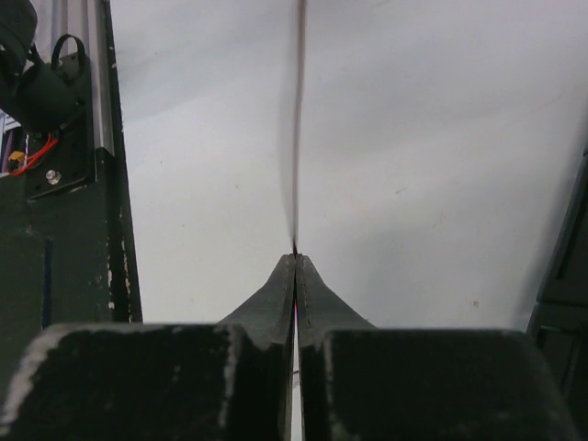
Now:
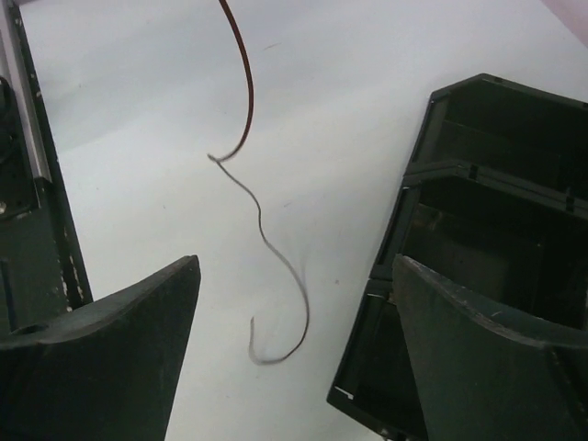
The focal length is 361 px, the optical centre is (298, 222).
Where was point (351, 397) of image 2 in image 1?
out of view
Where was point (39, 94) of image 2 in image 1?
[114, 65]
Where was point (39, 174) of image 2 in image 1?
[101, 144]
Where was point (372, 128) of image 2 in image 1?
[521, 96]
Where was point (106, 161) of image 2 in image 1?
[174, 132]
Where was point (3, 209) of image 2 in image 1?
[56, 180]
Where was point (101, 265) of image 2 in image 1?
[155, 254]
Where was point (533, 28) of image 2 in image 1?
out of view
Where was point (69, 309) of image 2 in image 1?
[111, 305]
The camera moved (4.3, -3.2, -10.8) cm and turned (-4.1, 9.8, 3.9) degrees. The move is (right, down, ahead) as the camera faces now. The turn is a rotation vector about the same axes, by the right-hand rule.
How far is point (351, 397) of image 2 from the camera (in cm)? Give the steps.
Match in image 1: out of view, so can't triangulate
Depth by eye ≈ 30.6 cm
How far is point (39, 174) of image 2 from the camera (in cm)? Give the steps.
Match in image 1: (101, 144)
Lens distortion: small
Without the rotation = (101, 144) rotated by (4.1, -9.8, -3.9) degrees = (0, 123)
Disparity in y = 123 − 174 = -51 px
Pixels from centre = 123 − 222 = -99 px
Depth = (focal length × move down − pixels from centre × move ahead) ÷ disparity = (361 × (-3.2) − (-99) × (-10.8)) ÷ (-51) = (-1155.2 − 1069.2) ÷ (-51) = -2224.4 ÷ (-51) = 43.6 cm
